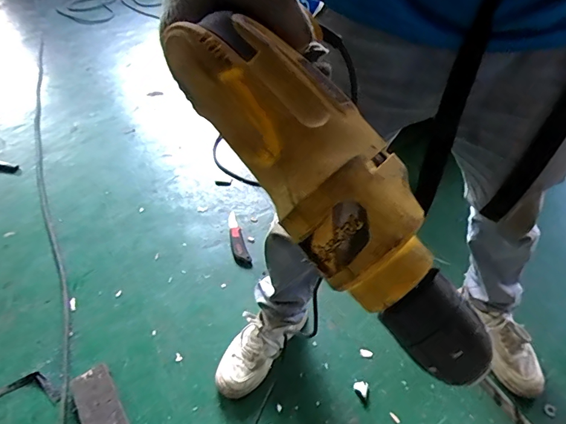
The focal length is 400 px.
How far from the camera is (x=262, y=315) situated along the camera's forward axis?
3.051 ft

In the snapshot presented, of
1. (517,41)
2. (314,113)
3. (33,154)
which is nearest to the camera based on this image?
(314,113)

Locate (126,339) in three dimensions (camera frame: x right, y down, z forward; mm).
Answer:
(-380, 311, 1033)

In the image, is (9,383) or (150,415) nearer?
(150,415)

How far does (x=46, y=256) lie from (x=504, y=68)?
129.5 centimetres

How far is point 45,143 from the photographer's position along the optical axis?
1.72 metres

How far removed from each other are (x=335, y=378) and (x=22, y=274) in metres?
0.95

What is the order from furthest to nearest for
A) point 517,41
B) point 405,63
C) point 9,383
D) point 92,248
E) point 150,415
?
point 92,248
point 9,383
point 150,415
point 405,63
point 517,41

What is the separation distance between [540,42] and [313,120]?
364 millimetres

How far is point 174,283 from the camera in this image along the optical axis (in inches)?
44.55

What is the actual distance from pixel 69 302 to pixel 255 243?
0.52 meters

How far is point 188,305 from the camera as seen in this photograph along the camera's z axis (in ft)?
3.55

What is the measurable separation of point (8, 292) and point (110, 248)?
0.29 meters

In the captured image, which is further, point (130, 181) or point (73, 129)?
point (73, 129)

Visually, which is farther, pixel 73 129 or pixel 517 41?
pixel 73 129

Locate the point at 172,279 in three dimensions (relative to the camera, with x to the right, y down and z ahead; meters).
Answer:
(-0.300, 0.182, 1.139)

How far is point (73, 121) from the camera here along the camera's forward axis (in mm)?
1820

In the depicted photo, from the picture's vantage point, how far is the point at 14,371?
1.02 metres

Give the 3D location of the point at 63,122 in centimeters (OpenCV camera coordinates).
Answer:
(-98.5, -41.0, 184.3)

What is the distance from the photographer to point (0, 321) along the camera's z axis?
1131 millimetres

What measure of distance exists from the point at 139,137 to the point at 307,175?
5.168ft

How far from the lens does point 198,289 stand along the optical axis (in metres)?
1.11

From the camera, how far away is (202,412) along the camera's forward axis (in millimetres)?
904
